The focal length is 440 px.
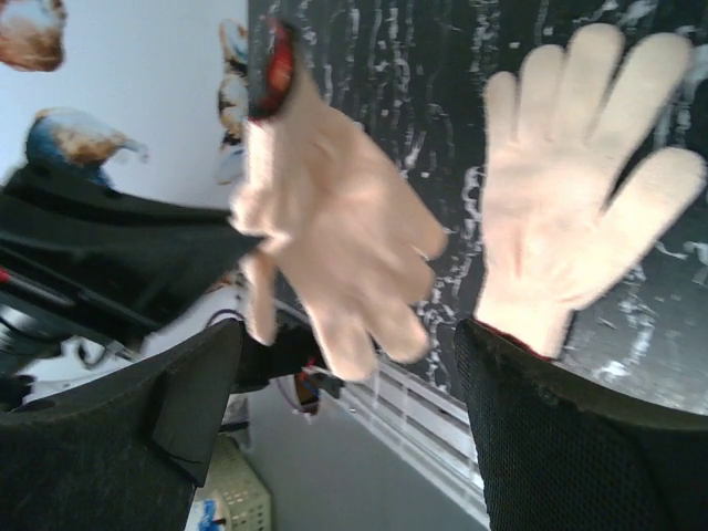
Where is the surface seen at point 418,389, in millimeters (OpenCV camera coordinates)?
(63, 119, 431)

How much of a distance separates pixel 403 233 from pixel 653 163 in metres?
0.143

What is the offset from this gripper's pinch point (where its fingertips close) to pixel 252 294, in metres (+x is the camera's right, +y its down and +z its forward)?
(-0.052, -0.007, 0.081)

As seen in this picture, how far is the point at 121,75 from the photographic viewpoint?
0.702 m

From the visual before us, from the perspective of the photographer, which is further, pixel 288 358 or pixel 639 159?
pixel 288 358

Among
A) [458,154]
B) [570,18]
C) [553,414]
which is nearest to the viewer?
[553,414]

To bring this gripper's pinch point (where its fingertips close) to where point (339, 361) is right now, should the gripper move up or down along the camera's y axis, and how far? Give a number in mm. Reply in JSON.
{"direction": "down", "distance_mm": 38}

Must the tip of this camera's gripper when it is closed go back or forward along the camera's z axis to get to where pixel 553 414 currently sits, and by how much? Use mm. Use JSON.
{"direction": "back", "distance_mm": 72}

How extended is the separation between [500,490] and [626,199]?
0.694ft

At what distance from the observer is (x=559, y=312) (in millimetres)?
289

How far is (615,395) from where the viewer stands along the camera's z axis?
84 millimetres

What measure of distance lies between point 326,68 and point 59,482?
21.45 inches

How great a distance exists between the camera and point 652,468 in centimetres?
5.2

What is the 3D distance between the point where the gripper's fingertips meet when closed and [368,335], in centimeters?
12.8

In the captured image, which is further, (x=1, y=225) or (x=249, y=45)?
(x=249, y=45)

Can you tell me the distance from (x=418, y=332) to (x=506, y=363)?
0.601 feet

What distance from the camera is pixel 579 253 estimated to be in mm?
275

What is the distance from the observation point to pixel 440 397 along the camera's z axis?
40.4 centimetres

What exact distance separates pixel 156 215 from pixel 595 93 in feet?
0.859

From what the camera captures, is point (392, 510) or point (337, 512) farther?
point (337, 512)

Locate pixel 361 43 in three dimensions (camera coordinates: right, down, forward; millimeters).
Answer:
(7, -245, 467)

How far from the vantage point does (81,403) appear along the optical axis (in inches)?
2.93

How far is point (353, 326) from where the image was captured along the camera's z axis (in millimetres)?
265

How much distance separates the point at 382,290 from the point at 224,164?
654 millimetres

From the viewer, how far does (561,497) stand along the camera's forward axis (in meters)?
0.074

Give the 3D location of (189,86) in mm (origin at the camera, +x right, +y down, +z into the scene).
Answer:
(-293, -326, 765)

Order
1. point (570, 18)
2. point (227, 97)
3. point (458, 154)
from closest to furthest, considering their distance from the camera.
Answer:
point (570, 18), point (458, 154), point (227, 97)
